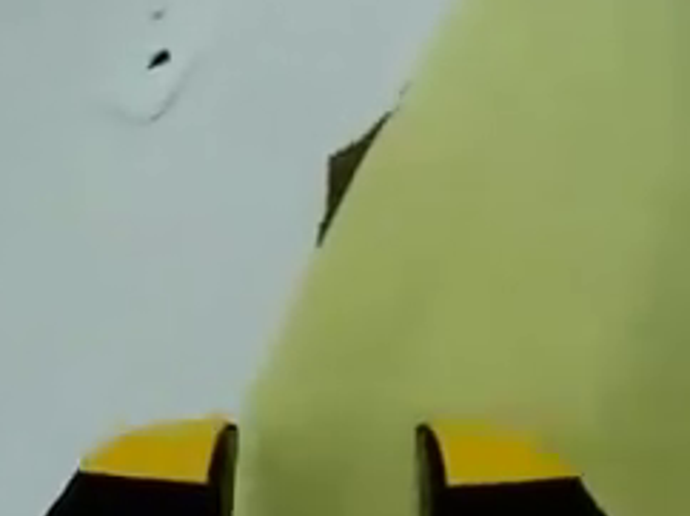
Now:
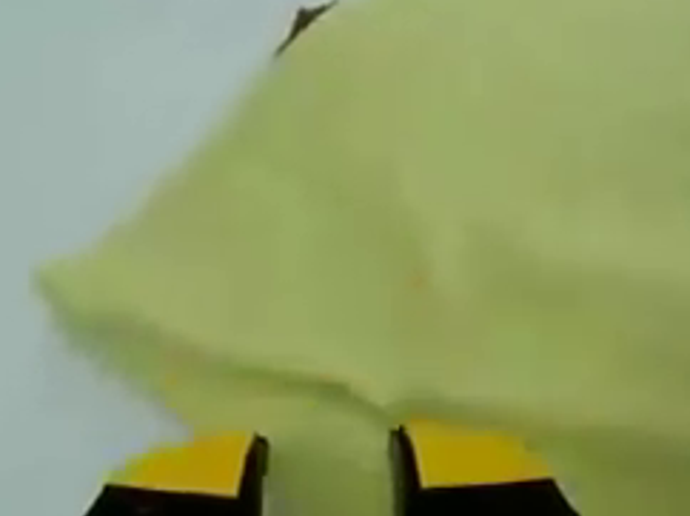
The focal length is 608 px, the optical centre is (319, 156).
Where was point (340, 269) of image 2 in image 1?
hidden
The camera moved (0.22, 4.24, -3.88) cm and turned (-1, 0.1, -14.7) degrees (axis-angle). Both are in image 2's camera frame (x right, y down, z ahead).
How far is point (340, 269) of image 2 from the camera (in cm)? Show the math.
In image 1: hidden, so can't triangulate
Depth by eye ≈ 15.7 cm
